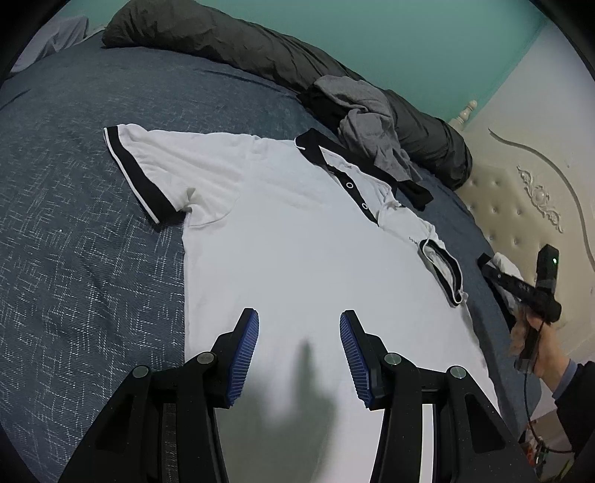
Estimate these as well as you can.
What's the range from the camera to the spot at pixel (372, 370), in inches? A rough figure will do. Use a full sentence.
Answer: The depth of the spot at pixel (372, 370) is 3 inches.
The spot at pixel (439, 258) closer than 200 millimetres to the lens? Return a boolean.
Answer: false
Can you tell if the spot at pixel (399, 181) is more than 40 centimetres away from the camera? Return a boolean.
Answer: true
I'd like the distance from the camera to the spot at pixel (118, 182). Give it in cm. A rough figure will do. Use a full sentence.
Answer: The depth of the spot at pixel (118, 182) is 15 centimetres.
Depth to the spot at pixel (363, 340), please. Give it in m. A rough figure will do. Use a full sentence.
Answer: The spot at pixel (363, 340) lies at roughly 0.09 metres from the camera.
